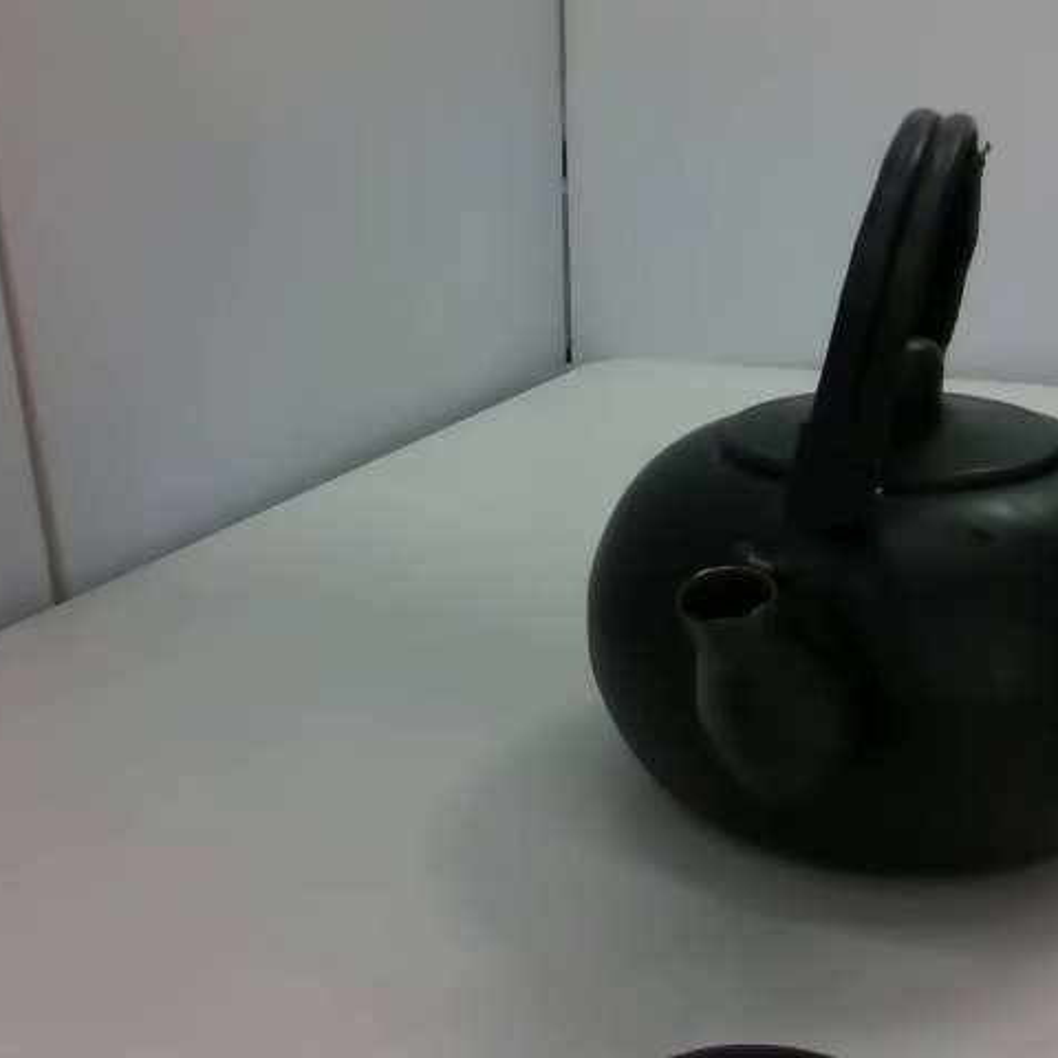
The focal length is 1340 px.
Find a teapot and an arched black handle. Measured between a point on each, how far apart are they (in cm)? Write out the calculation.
Teapot: at (880, 594), depth ≈ 25.7 cm
Arched black handle: at (913, 247), depth ≈ 25.3 cm
Difference in the image plane ≈ 6.5 cm
Depth difference = 25.7 − 25.3 = 0.4 cm
Total distance = √(difference in the image plane² + depth difference²) = √(6.5² + 0.4²) = 6.5 cm
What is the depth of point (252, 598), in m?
0.473
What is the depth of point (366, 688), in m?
0.397
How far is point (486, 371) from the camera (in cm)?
72.9
